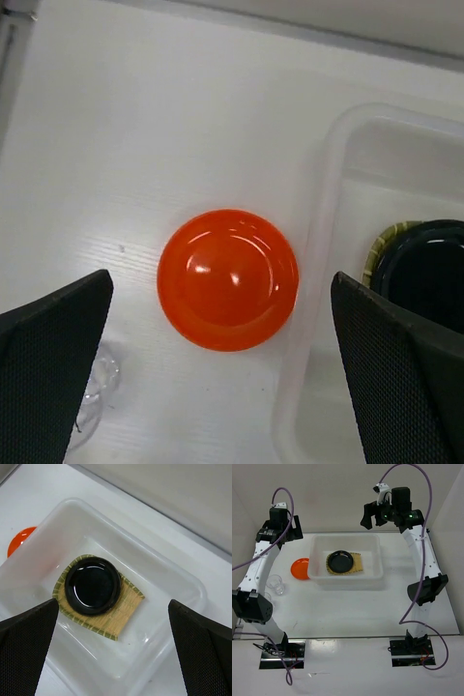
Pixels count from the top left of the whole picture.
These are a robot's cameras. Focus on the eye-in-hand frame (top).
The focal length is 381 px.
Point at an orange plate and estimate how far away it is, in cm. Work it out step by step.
Pixel: (227, 278)
Edges: (227, 209), (227, 351)
Span in the image = 351 - 209 = 142 px
Actual span ≈ 15.2 cm
Depth = focal length * actual span / span in the image = 381 * 15.2 / 142 = 40.8 cm
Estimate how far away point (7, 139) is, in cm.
42.7
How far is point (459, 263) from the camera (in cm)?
39.3
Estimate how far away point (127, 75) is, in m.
0.438
